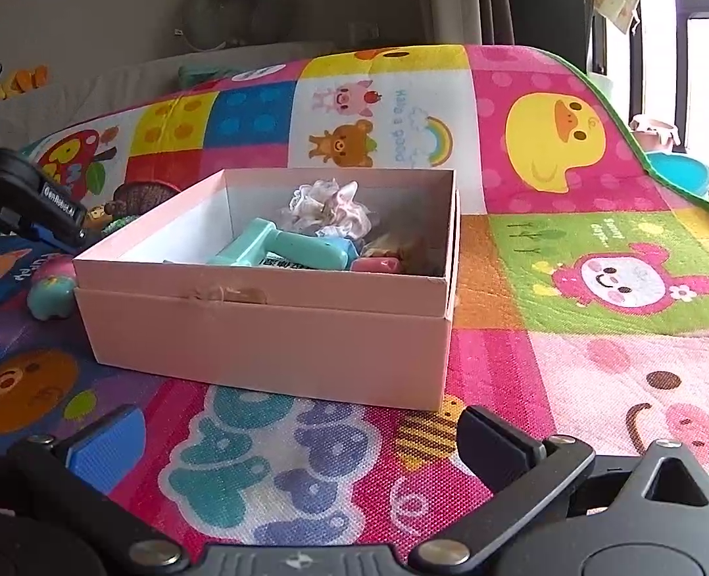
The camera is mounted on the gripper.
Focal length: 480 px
Length of the straight line joining the point at [191, 72] and the point at [41, 99]?
1: 54.3 centimeters 2: 34.6 centimeters
=> 1: 54.3 centimeters
How do the point at [488, 261] and the point at [188, 70] compare, which is closer to the camera?
1: the point at [188, 70] 2: the point at [488, 261]
=> 2: the point at [488, 261]
Given the point at [583, 322] and the point at [643, 98], return the one farther from the camera.
1: the point at [583, 322] 2: the point at [643, 98]
=> 2: the point at [643, 98]
I'm checking: the point at [41, 99] further than 250 centimeters from the camera?
1: Yes 2: No
=> 2: No
If I'm looking through this camera, how far away is the point at [191, 72]?
1: 218.0 centimeters 2: 104.0 centimeters
=> 2: 104.0 centimeters
